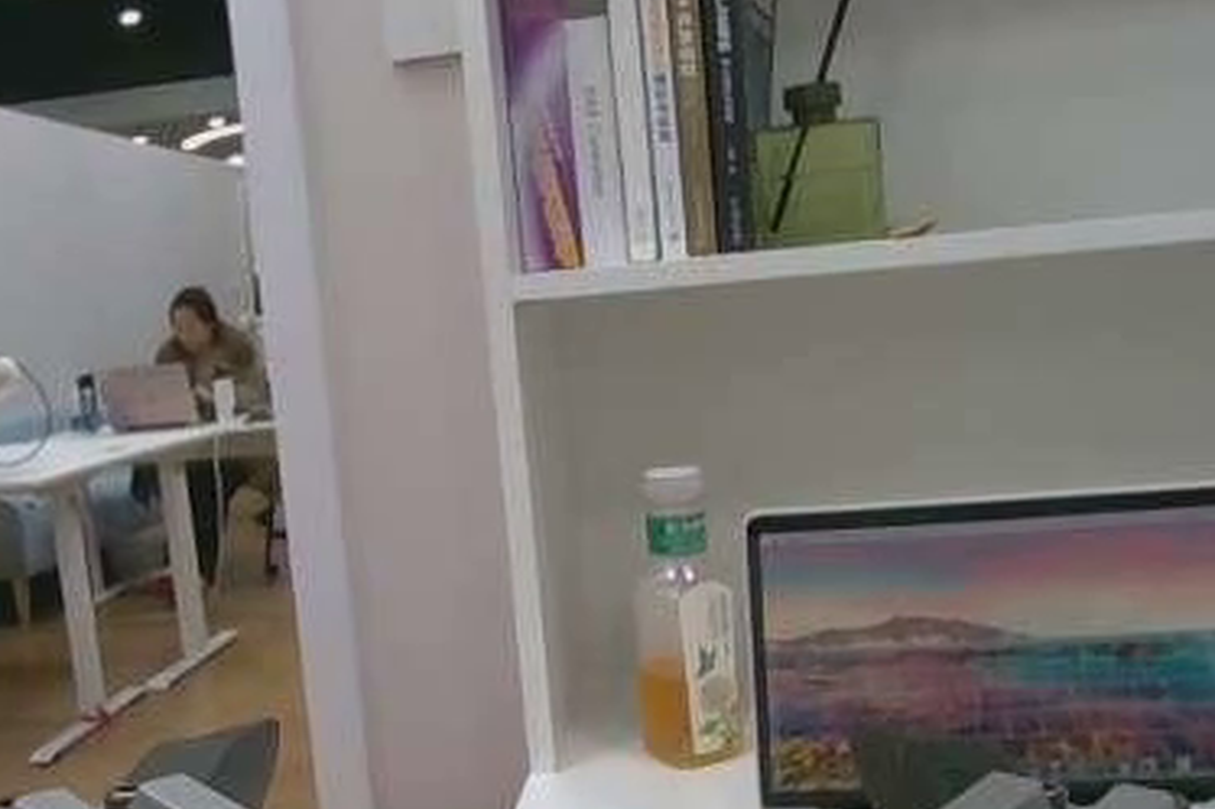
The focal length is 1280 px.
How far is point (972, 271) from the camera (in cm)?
101.8
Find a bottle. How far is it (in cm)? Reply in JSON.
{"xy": [680, 605], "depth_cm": 85.3}
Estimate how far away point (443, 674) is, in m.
1.154
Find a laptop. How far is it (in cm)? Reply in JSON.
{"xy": [141, 394], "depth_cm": 483.3}
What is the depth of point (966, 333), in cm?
102.8
